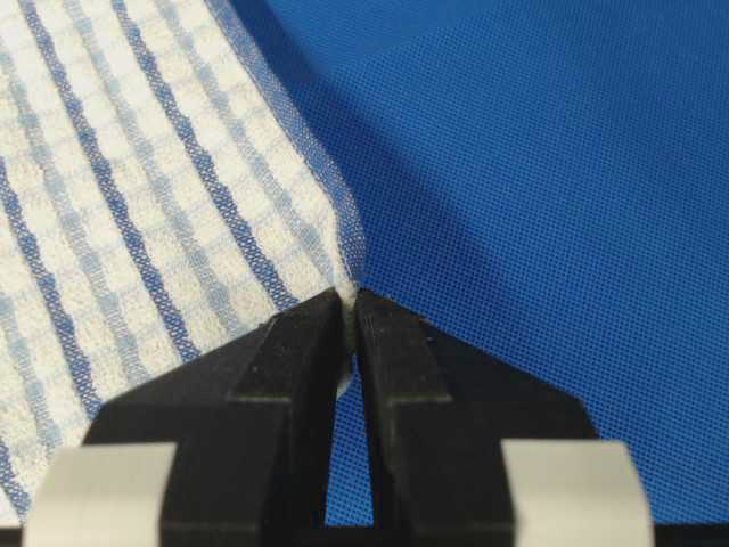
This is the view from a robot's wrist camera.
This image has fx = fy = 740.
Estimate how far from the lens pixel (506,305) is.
8.0 inches from the camera.
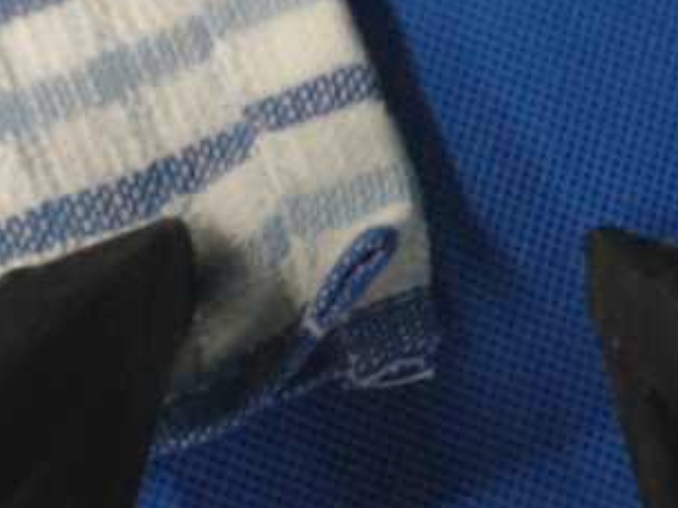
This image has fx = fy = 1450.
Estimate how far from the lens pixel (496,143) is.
6.7 inches from the camera.
